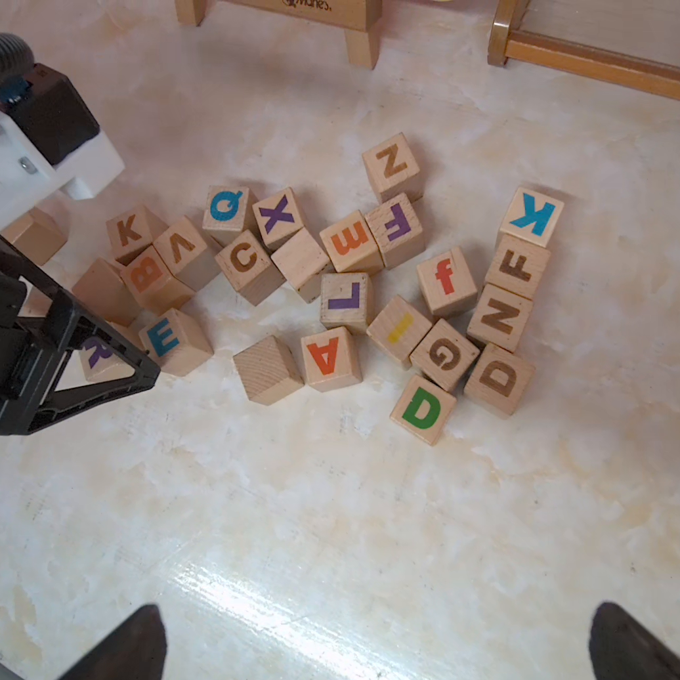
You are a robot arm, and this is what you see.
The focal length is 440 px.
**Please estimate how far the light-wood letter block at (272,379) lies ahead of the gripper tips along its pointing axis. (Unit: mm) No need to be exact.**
182 mm.

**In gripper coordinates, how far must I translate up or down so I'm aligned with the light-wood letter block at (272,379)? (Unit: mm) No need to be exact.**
30 mm down.

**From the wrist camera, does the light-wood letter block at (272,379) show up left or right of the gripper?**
Left.

